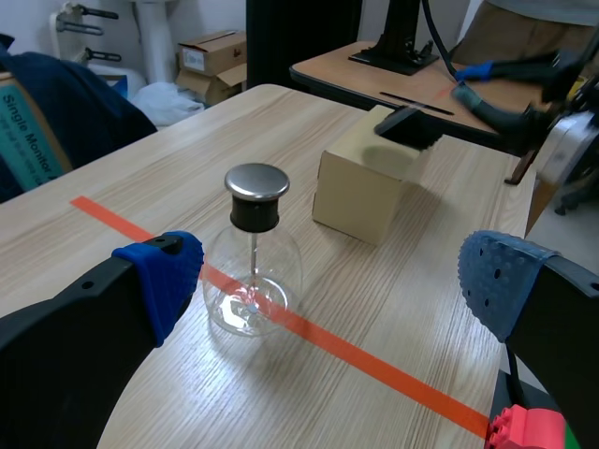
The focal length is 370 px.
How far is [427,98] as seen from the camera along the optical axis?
0.844 meters

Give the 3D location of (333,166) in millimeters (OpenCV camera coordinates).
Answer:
(36, -75, 424)

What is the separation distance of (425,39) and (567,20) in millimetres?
366

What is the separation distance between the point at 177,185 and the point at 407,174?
31.3cm

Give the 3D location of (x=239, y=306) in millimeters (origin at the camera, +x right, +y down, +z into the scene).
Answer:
(-55, 65, 321)

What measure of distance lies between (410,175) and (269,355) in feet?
0.850

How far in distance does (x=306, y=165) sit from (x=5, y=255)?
1.333 feet

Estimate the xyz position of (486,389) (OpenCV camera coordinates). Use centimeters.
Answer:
(16.8, 14.4, 33.3)

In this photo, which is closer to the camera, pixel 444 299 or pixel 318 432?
pixel 318 432

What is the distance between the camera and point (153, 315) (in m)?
0.095

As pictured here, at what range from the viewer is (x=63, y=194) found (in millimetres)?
486

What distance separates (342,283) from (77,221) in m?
0.332

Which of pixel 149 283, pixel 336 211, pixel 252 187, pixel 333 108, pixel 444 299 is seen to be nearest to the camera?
pixel 149 283

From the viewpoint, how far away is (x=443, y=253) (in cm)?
46.4

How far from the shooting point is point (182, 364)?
0.326 m

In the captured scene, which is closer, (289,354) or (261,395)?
(261,395)

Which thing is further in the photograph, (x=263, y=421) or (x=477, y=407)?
(x=477, y=407)

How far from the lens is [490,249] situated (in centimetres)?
10.0

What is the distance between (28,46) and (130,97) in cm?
55.8

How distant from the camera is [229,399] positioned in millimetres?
307

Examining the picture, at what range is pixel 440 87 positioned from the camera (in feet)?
2.970

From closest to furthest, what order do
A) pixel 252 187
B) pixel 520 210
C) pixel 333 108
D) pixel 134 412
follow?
pixel 252 187 < pixel 134 412 < pixel 520 210 < pixel 333 108

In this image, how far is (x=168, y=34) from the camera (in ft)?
7.171
